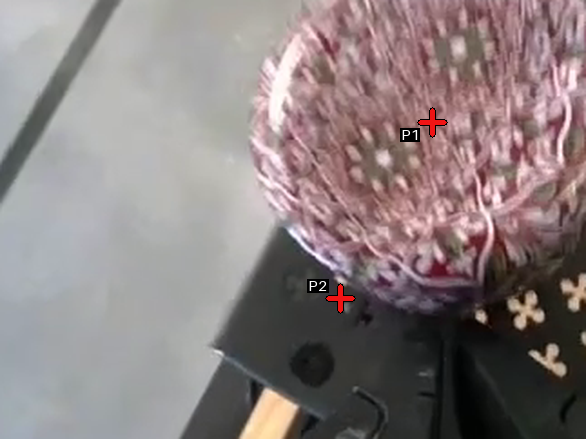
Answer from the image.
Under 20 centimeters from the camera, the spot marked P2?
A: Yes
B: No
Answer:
A
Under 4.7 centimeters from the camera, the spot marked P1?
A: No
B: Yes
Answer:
A
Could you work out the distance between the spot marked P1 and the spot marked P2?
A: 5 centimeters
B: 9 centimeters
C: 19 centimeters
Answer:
A
